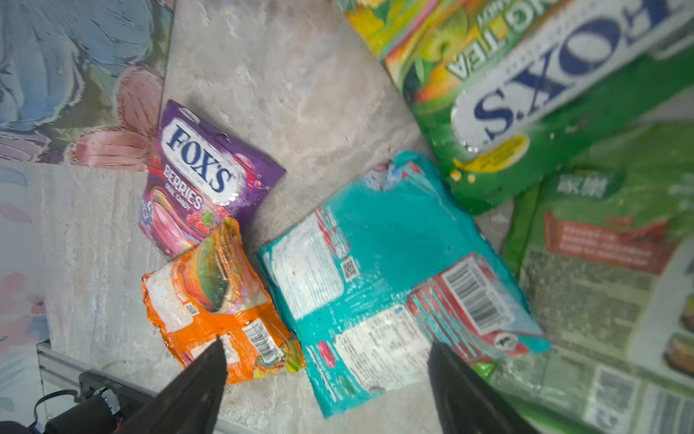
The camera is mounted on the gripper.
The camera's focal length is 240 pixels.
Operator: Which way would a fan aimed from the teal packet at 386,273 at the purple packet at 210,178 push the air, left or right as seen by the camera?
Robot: Left
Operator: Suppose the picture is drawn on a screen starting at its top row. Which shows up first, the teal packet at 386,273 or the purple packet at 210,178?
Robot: The purple packet
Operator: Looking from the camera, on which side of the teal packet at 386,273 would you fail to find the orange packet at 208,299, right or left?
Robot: Right
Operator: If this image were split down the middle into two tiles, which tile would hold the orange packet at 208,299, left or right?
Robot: Left
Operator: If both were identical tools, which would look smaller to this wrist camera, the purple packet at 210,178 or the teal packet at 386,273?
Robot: The purple packet
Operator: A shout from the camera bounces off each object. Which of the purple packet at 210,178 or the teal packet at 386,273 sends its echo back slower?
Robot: The purple packet
